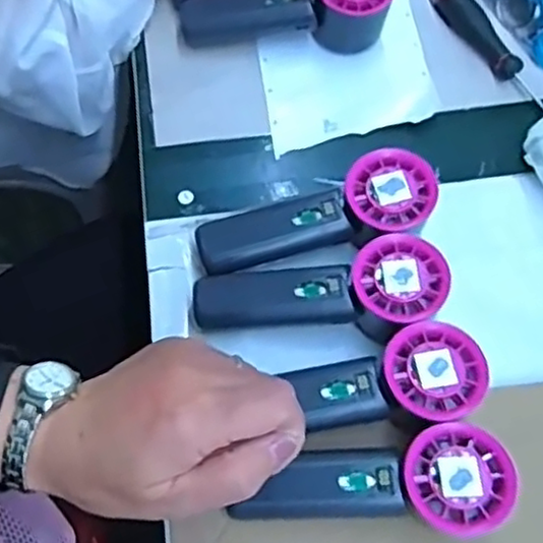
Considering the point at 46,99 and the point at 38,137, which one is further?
the point at 38,137

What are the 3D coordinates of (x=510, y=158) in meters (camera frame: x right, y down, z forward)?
(0.173, -0.084, 0.528)

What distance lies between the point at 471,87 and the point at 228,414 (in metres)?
0.354

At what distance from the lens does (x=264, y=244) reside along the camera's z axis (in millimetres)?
462

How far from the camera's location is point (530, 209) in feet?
1.674

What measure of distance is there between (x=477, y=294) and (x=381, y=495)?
15.8 centimetres

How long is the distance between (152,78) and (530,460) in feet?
1.231

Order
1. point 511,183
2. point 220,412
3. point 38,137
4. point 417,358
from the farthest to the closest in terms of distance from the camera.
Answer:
1. point 38,137
2. point 511,183
3. point 417,358
4. point 220,412

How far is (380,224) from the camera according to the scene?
1.477ft

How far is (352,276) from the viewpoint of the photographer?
440 mm

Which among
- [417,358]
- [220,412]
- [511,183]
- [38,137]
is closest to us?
[220,412]

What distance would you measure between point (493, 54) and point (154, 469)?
40.7cm

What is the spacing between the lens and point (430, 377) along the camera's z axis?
0.412 m

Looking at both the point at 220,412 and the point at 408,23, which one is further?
the point at 408,23

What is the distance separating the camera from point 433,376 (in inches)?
16.21

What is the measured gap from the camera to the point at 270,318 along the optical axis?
0.446 m

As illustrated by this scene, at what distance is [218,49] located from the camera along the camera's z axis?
0.543m

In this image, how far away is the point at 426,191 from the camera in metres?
0.456

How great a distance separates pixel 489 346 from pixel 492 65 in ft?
0.725

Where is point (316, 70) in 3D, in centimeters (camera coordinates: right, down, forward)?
(3.4, -16.0, 55.0)

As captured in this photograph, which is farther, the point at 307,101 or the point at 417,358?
the point at 307,101

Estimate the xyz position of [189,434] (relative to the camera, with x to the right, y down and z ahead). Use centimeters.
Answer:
(-3.7, 7.2, 31.2)

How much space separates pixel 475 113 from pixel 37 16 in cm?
33.9
